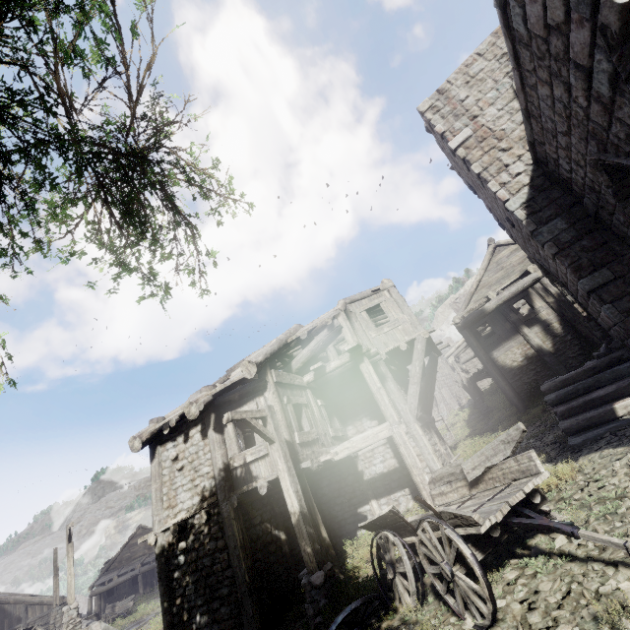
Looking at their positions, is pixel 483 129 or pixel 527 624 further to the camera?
pixel 483 129

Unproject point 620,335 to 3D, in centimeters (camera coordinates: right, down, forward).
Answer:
(789, 52, 813)

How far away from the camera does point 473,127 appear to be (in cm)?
990

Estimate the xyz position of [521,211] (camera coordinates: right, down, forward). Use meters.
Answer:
(5.75, -2.90, 8.78)

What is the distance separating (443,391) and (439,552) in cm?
3670

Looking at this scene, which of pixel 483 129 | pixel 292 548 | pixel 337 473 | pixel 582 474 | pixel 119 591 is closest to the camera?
pixel 582 474

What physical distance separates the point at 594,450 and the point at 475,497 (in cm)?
346

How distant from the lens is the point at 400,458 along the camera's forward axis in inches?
460

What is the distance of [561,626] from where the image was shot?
10.1 feet

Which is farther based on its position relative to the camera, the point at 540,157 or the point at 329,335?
the point at 329,335

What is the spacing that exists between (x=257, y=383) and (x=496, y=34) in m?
13.1

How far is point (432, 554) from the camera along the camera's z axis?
4.33 meters

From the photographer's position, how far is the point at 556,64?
4.80m

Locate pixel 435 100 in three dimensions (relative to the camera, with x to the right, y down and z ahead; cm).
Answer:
(415, -737, 1084)

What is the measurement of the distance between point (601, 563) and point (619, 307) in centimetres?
608

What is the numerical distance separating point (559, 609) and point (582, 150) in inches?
284

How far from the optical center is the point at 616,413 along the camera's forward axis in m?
7.46

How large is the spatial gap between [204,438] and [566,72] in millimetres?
11763

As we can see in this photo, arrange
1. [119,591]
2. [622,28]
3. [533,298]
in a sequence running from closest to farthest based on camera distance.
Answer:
1. [622,28]
2. [533,298]
3. [119,591]

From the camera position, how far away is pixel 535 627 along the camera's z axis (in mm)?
3299

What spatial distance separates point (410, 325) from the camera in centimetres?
1307

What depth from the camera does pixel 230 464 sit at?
9.33 metres

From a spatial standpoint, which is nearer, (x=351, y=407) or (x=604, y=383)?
(x=604, y=383)
